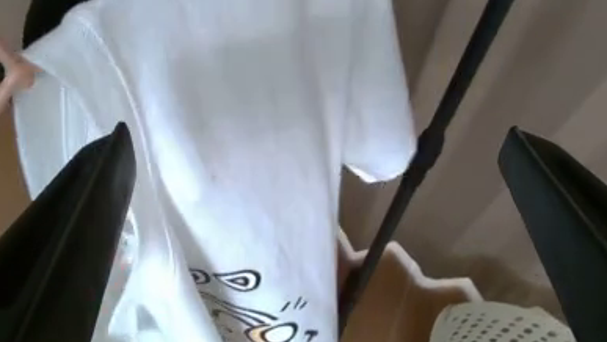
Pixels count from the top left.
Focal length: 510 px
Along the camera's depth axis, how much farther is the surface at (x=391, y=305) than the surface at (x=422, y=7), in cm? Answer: 54.3cm.
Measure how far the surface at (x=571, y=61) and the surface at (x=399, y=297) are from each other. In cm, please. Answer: 76.4cm.
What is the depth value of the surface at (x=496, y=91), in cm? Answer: 83.9cm.
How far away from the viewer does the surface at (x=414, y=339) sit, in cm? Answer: 125.0cm.
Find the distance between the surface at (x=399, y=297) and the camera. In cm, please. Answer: 131.4cm.
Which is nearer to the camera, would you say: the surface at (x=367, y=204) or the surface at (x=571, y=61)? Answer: The surface at (x=571, y=61).
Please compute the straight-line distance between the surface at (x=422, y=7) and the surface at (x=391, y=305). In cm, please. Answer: 80.1cm.
